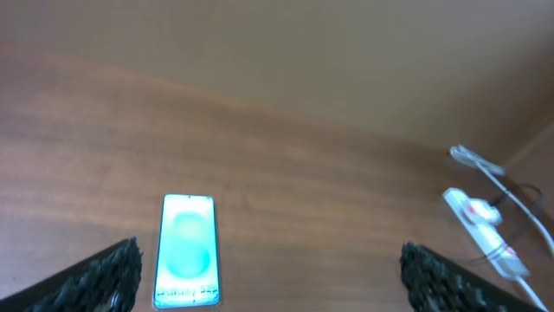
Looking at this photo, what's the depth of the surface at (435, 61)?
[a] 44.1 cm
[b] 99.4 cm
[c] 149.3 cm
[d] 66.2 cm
d
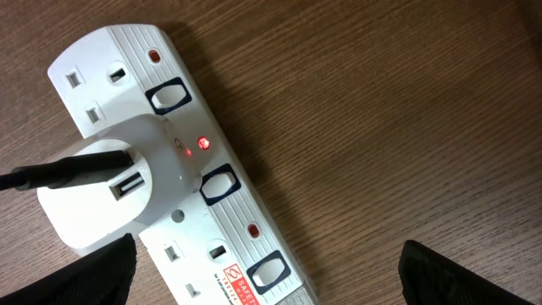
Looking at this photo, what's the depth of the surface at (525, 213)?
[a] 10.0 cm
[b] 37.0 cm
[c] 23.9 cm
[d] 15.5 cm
d
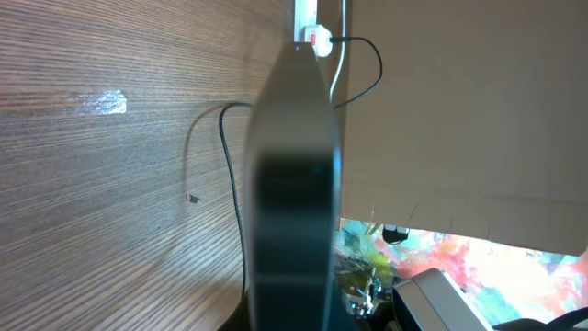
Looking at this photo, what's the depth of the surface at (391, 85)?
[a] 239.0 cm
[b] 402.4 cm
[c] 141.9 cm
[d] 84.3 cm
d
